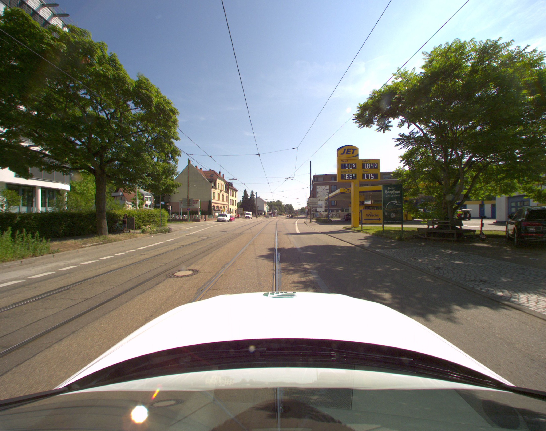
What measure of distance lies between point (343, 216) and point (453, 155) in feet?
154

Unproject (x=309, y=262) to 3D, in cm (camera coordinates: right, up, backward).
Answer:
(103, -149, -634)

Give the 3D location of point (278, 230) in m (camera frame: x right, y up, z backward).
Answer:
(0.14, -1.53, -19.49)

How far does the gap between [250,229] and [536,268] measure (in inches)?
735

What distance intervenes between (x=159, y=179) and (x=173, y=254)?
33.1 feet

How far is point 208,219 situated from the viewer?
46.7 metres

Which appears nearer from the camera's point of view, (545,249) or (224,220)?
(545,249)

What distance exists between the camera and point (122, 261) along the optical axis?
667cm

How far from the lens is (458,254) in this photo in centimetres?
716

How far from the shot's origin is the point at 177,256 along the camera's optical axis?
7.36m

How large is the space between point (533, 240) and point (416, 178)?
8.77 metres

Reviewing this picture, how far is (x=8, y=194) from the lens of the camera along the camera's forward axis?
1383 cm

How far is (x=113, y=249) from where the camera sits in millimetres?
9260

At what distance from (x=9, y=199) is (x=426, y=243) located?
1033 inches

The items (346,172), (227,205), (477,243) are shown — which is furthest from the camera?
(227,205)

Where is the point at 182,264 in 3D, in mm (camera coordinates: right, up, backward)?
(-2868, -1497, -6208)

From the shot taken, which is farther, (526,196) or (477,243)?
(526,196)

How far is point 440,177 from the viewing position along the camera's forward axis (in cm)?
1139

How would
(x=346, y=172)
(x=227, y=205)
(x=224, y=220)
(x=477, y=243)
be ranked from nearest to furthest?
(x=477, y=243)
(x=346, y=172)
(x=224, y=220)
(x=227, y=205)

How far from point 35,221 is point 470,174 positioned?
25.7 meters

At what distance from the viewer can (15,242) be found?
24.2 feet

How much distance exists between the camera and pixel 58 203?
1884 cm

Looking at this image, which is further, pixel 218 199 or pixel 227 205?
pixel 227 205
